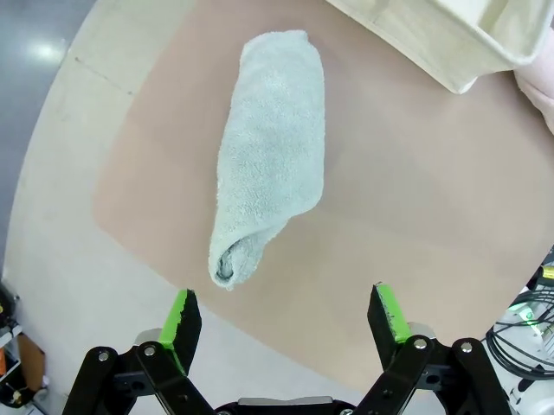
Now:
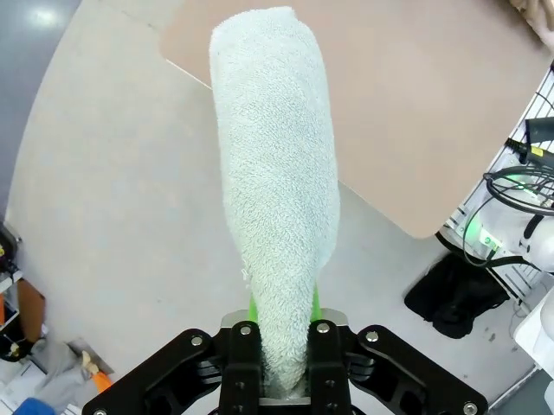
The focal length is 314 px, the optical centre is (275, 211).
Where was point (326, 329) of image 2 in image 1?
on the gripper
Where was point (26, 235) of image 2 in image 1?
[23, 294]
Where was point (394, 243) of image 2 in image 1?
hidden
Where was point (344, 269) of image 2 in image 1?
hidden
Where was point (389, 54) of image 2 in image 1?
[372, 226]
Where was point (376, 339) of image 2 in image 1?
on the gripper
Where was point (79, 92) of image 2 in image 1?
[64, 161]
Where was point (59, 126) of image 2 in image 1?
[47, 194]
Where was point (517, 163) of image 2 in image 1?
[525, 290]
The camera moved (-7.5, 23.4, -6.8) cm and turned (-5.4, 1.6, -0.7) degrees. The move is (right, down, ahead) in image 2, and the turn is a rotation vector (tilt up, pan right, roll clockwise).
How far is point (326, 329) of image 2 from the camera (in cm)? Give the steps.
Match in image 1: it moves with the camera, so can't triangulate
Depth by eye ≈ 11.7 cm
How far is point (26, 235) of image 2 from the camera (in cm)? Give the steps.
Match in image 1: (23, 294)
Lens distortion: too large to triangulate
Depth by eye ≈ 166.0 cm
